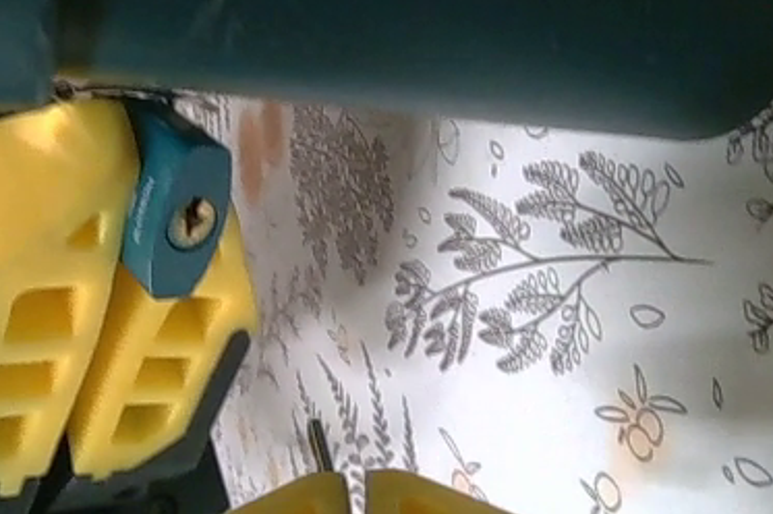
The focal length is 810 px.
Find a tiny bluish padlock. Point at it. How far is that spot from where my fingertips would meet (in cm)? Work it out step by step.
Where the fingertips would meet: at (356, 510), depth ≈ 9.3 cm
Tiny bluish padlock: at (181, 204), depth ≈ 12.0 cm
Ahead = object depth - fingertip depth = 12.0 - 9.3 = 2.7 cm
Right of the fingertips ≈ -2.5 cm
Down from the fingertips ≈ -3.5 cm
Straight-line distance = sqrt(ahead^2 + right^2 + down^2) = sqrt(2.7^2 + (-2.5)^2 + (-3.5)^2) = 5.1 cm
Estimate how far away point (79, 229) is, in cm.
11.7
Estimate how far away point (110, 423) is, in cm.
13.9
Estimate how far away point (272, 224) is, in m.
0.30
